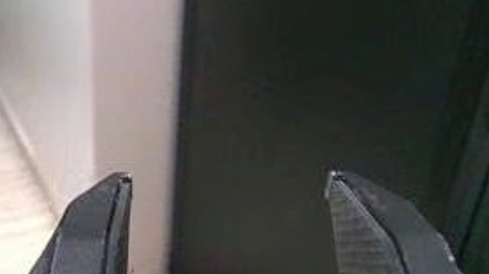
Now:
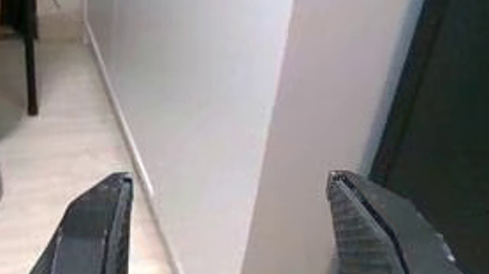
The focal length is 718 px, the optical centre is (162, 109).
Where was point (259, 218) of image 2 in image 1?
[100, 138]
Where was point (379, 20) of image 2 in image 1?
out of view
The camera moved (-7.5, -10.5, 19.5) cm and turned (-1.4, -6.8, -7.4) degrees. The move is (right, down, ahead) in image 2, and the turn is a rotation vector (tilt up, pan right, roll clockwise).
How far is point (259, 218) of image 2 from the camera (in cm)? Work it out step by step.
Same point in image 1: (100, 138)
Lens distortion: small
With the camera's turn undone = (100, 138) rotated by (1.4, 6.8, 7.4) degrees = (183, 118)
Disparity in y = 118 - 218 = -100 px
Pixels from centre = 118 - 109 = 9 px
Depth = (focal length * move down - pixels from centre * move ahead) / disparity = (718 * (-10.5) - 9 * 19.5) / (-100) = (-7539 - 175.5) / (-100) = -7714.5 / (-100) = 77.1 cm
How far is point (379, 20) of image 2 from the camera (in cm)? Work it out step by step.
Same point in image 1: out of view, so can't triangulate
Depth by eye ≈ 65.4 cm
